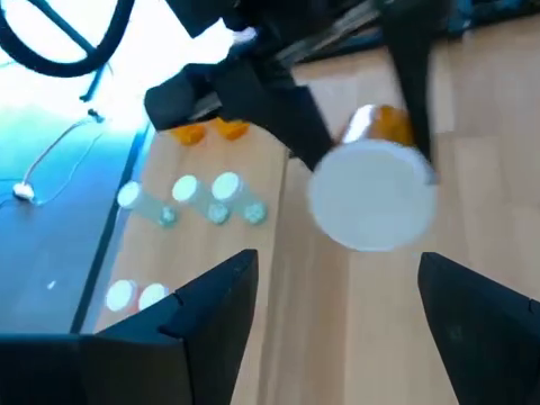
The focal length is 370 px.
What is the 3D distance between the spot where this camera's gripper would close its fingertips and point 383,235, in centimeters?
4.3

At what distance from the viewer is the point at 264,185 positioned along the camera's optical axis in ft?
1.321

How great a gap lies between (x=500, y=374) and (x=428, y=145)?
122 millimetres

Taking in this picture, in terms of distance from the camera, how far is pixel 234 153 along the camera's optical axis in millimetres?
447

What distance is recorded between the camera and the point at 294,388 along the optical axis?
42.8 centimetres

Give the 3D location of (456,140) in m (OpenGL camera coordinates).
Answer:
(0.255, 0.086, -0.476)

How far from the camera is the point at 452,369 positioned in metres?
0.081

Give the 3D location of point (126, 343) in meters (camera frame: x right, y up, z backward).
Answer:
(-0.017, -0.017, -0.046)

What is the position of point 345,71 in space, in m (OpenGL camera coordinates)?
(0.134, 0.229, -0.628)

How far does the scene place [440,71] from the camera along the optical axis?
1.774ft

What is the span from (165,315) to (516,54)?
0.617 metres

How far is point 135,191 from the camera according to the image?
14.76 inches

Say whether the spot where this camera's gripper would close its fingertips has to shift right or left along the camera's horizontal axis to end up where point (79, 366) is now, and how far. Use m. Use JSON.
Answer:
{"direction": "left", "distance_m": 0.040}

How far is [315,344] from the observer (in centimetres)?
44.0

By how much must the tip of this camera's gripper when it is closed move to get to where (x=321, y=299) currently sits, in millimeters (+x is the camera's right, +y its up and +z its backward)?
(45, -105, -355)

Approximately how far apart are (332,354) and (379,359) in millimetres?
56

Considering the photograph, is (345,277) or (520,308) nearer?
(520,308)

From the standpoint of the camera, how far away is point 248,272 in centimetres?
9.4

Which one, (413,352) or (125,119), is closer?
(413,352)

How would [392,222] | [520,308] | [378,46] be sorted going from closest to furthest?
[520,308] < [392,222] < [378,46]

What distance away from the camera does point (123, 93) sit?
2444mm

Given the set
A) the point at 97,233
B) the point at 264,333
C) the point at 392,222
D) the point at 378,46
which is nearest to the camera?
the point at 392,222

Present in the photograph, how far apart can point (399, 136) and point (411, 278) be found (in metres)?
0.310

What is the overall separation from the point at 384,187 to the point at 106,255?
1.862 meters

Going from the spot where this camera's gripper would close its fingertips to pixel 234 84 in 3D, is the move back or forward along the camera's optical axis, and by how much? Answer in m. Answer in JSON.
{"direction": "forward", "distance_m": 0.069}

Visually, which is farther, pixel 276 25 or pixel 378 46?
pixel 378 46

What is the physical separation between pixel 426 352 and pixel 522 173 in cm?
24.4
